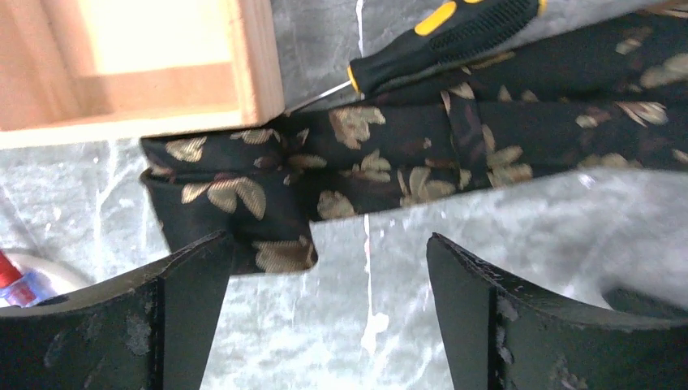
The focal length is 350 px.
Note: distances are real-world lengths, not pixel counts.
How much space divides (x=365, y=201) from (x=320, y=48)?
0.080m

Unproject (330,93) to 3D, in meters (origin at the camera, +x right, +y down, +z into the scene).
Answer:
(-0.006, -0.053, 0.177)

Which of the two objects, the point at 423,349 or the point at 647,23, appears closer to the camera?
the point at 647,23

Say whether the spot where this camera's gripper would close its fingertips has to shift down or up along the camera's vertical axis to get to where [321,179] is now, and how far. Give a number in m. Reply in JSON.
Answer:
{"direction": "up", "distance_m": 0.027}

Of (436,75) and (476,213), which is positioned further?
(476,213)

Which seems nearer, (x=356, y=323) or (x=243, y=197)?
(x=243, y=197)

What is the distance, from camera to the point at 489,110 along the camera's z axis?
0.158 meters

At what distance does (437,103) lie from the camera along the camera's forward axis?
16.3 cm

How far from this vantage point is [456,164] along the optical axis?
16.6 centimetres

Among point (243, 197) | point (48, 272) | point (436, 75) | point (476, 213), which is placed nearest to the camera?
point (243, 197)

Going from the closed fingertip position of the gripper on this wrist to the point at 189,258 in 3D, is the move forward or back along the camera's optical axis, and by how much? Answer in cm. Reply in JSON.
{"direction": "back", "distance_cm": 4.2}

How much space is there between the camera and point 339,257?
212 mm

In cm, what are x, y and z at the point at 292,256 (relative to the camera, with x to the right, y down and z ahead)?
(-2.2, 2.6, 15.5)

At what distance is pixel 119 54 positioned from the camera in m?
0.175

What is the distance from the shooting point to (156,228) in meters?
0.215

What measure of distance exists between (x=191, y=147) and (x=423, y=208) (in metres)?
0.122

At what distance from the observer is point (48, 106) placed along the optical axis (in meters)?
0.169

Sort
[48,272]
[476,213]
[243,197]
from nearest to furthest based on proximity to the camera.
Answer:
[243,197]
[476,213]
[48,272]

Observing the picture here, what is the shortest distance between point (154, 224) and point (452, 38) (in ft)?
0.635

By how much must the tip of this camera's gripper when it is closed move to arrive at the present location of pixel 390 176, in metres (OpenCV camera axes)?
(0.031, -0.028, 0.031)

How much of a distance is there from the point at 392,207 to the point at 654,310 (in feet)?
0.484

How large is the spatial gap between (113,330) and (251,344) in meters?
0.187

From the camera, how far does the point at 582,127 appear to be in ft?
0.513

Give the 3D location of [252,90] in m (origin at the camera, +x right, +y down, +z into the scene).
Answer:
(-0.034, -0.041, 0.133)

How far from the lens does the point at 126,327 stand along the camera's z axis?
76 millimetres

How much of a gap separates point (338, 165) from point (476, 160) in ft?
0.216

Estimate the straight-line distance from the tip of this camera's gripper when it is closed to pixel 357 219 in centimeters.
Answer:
5.5
